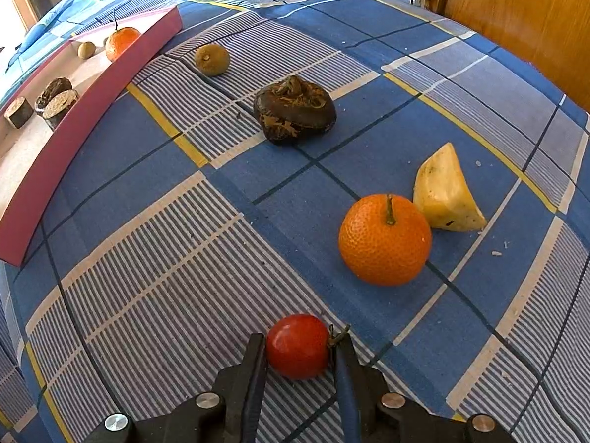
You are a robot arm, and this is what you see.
Which of the orange at pixel (384, 233) and the blue checked cloth is at the greater distance from the camera?
a. the orange b. the blue checked cloth
b
How broad is the small red tomato?
a. 11 mm b. 106 mm c. 50 mm d. 23 mm
d
What is the distance between the blue checked cloth at pixel (182, 233) and the small red tomato at pixel (298, 338), measured point to point?
a. 365 mm b. 173 mm c. 82 mm
c
What's the z-distance of the small red tomato from the camera?
a. 159 mm b. 338 mm c. 231 mm d. 109 mm
d
